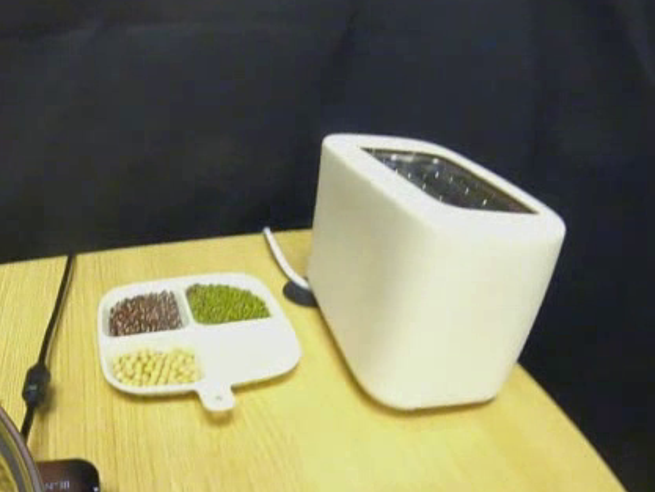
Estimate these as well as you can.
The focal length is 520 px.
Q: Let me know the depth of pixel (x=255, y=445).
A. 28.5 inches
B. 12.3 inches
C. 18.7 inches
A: B
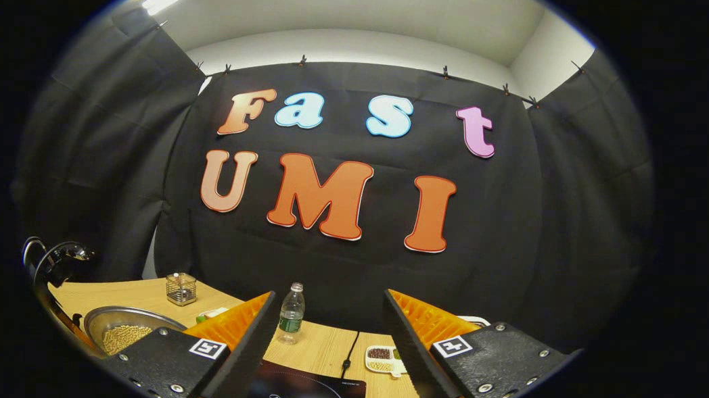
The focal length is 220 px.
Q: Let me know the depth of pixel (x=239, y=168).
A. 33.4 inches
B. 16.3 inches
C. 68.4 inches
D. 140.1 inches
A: A
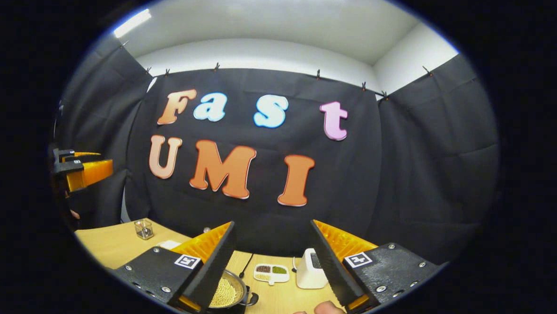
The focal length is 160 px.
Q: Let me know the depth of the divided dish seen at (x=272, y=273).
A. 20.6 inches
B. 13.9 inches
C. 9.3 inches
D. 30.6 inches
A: A
